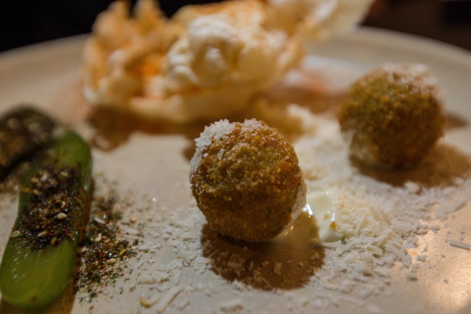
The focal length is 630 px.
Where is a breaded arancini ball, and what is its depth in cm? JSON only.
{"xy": [246, 179], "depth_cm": 17.0}
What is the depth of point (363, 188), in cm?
20.0
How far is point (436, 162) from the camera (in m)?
0.212
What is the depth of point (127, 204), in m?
0.206
